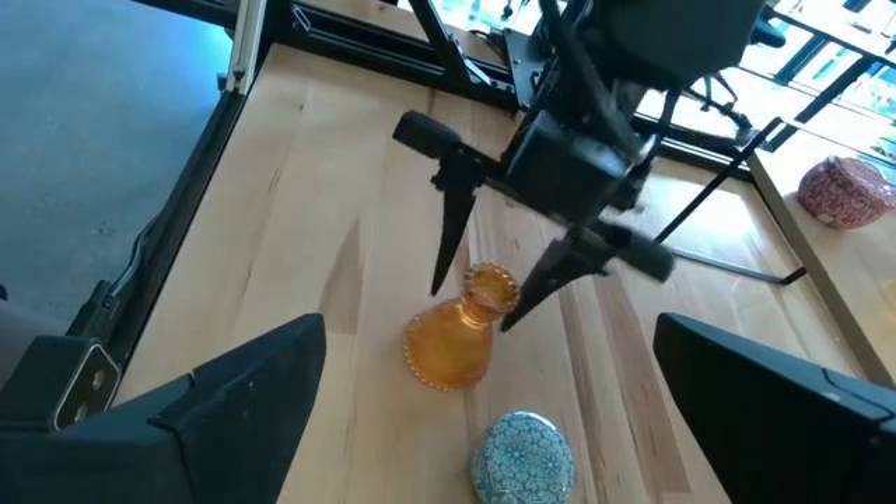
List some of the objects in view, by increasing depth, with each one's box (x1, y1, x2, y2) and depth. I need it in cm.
- teal patterned round container: [470, 412, 574, 504], 28.0 cm
- red patterned round container: [798, 157, 896, 230], 35.7 cm

